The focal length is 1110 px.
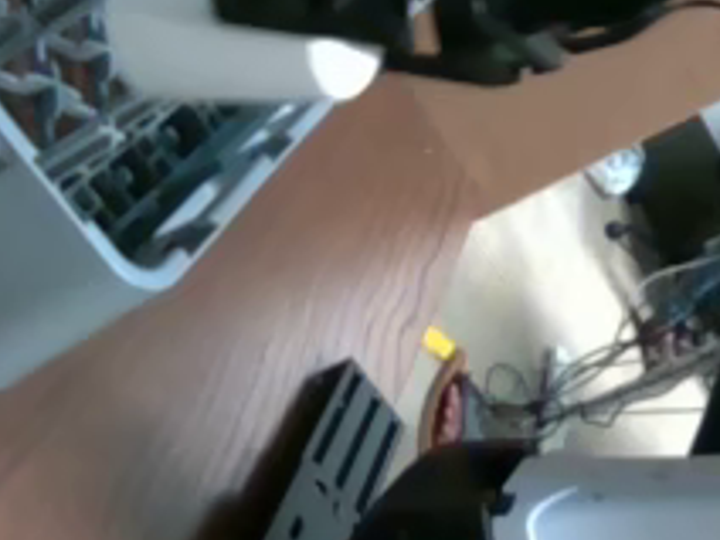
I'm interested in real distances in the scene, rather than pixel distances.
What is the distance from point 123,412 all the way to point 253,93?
19.6 centimetres

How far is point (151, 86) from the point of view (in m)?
0.449

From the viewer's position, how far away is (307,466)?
2.026 feet

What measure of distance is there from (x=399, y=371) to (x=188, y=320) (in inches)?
7.79

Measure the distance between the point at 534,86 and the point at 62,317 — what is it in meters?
0.579

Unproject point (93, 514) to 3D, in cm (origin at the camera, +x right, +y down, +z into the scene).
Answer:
(-11.4, 10.8, 51.5)

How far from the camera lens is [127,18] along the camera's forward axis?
43.2 centimetres

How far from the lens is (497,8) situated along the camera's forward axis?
14.54 inches

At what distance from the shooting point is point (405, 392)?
0.767m

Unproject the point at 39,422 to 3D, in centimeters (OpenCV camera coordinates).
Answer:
(-13.5, 6.7, 51.3)

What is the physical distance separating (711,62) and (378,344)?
0.379 metres

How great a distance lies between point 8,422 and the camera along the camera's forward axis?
50.1 cm

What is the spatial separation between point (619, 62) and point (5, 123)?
1.991 feet

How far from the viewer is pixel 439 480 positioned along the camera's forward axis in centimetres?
47.3

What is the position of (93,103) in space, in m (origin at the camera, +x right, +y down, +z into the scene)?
(-0.133, -0.085, 0.610)

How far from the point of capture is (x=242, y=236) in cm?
68.9

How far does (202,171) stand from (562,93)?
1.412ft

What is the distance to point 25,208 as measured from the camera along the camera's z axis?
1.434 feet
